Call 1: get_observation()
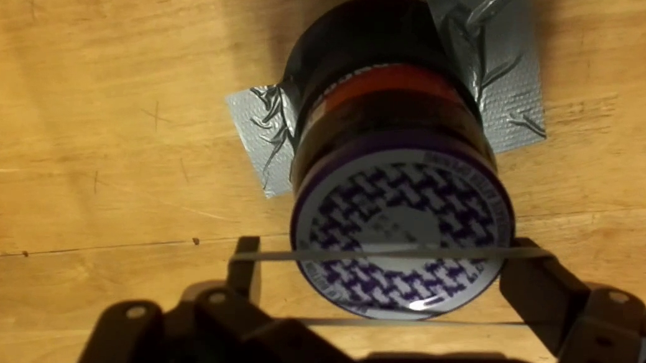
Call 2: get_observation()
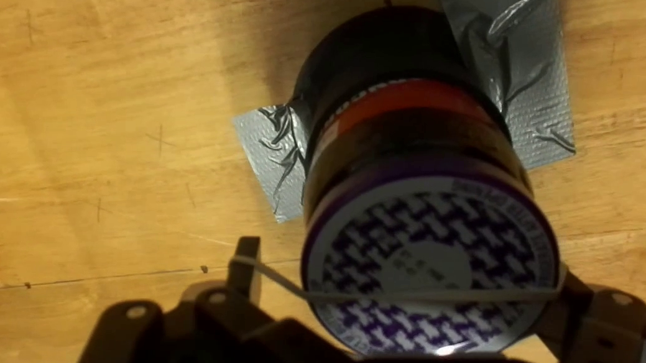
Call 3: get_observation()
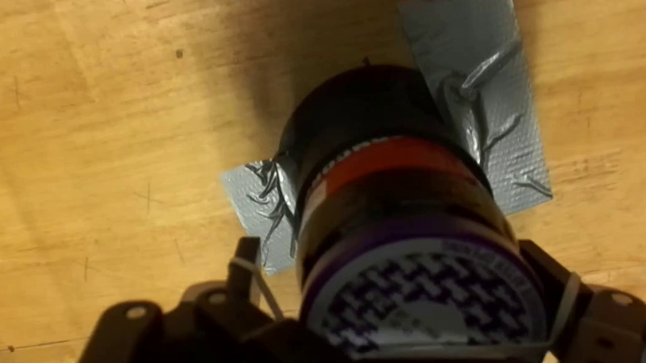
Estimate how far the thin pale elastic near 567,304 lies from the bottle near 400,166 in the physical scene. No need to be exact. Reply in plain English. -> Somewhere around 6 cm.
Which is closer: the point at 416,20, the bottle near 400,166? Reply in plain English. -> That's the bottle near 400,166.
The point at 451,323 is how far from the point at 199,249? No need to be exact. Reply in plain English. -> Just about 18 cm.
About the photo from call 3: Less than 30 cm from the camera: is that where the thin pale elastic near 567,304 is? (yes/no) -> yes
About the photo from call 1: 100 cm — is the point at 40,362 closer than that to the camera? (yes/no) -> yes
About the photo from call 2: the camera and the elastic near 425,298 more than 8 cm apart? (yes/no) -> yes
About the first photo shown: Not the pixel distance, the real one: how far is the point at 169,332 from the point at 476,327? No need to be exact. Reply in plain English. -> Roughly 28 cm.
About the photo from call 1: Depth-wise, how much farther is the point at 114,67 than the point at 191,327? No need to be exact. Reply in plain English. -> About 15 cm further away.
